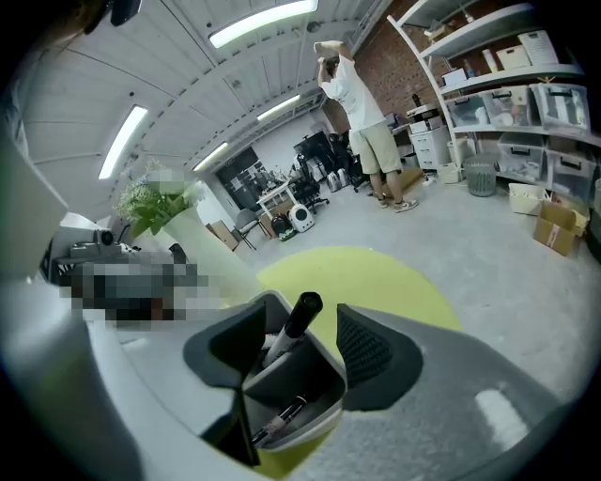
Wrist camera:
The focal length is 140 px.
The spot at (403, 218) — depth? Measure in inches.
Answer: 46.5 in.
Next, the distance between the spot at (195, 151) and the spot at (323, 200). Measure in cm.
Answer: 355.4 cm.
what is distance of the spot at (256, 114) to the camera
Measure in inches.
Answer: 111.1 in.
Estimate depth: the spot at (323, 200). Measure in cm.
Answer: 266.8 cm.
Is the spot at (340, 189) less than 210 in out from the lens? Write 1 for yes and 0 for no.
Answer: 1
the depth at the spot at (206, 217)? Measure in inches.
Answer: 138.7 in.
